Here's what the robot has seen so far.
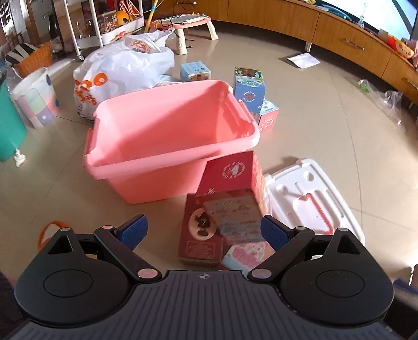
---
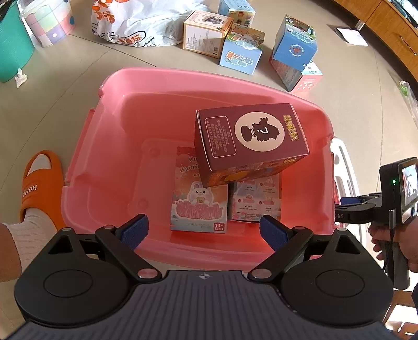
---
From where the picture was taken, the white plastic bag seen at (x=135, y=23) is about 33 centimetres away.
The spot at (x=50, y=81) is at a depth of 36 centimetres.
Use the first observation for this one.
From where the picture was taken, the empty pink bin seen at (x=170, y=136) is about 44 centimetres away.
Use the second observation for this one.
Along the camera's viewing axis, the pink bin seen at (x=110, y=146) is 21 centimetres out.
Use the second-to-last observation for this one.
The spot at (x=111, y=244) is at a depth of 8 centimetres.
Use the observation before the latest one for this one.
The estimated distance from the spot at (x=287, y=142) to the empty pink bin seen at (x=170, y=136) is 31 centimetres.
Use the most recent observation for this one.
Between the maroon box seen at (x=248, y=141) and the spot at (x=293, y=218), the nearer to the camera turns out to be the maroon box seen at (x=248, y=141).
